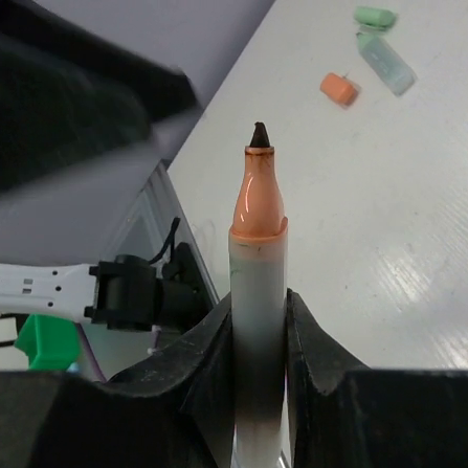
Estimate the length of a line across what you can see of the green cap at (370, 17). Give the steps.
Actual span ≈ 4.5 cm
Endpoints: (354, 15), (394, 21)
Apparent span = √((394 − 354)² + (21 − 15)²) = 40 px
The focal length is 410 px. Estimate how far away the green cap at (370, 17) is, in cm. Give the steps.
Depth = focal length × actual span ÷ apparent span = 410 × 4.5 ÷ 40 = 46.1 cm
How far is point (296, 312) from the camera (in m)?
0.119
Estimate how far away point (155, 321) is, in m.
0.517
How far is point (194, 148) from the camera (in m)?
0.674
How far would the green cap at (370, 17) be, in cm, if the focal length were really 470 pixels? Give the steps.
Depth = focal length × actual span ÷ apparent span = 470 × 4.5 ÷ 40 = 52.9 cm
